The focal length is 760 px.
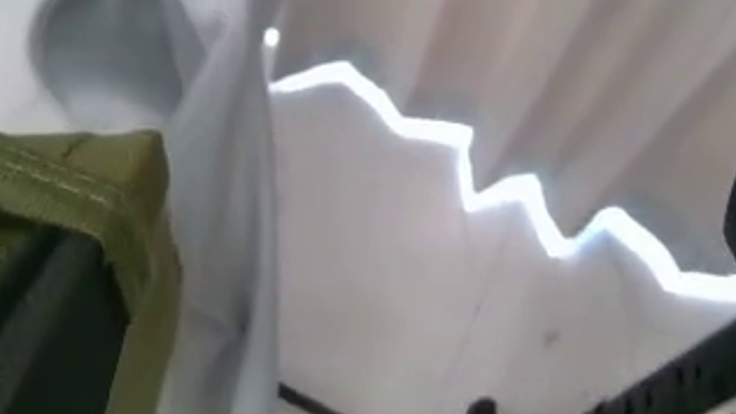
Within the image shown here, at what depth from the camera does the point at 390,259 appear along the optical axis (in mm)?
1246

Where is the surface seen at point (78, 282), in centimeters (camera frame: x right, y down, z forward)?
(-3.6, 0.9, 9.4)

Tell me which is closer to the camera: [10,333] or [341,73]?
[10,333]

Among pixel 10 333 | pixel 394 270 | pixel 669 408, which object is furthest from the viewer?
pixel 394 270

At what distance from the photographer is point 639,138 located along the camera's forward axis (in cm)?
118.7

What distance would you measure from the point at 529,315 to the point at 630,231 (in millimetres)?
267

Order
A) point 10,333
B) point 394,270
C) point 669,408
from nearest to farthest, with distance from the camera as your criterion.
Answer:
point 10,333 < point 669,408 < point 394,270

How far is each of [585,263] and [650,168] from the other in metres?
0.21

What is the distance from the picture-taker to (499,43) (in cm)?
116.0

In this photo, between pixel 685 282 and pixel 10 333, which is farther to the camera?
pixel 685 282

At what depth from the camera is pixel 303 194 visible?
1.27 m

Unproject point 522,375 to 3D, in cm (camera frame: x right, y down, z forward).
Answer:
(24.7, 26.7, 119.2)

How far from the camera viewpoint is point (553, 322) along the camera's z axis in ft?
4.12

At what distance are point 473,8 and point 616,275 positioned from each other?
55.1cm

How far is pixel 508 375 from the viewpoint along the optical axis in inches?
46.70

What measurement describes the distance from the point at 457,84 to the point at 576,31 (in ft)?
0.79

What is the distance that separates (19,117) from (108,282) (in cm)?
123.6

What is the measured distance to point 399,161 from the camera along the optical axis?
135.4 cm

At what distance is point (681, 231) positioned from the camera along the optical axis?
4.261ft

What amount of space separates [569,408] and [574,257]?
0.28 m

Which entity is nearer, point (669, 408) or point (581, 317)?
point (669, 408)

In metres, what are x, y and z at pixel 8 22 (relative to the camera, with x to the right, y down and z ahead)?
(-0.623, -0.322, 1.313)

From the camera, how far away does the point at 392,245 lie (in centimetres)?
126.1
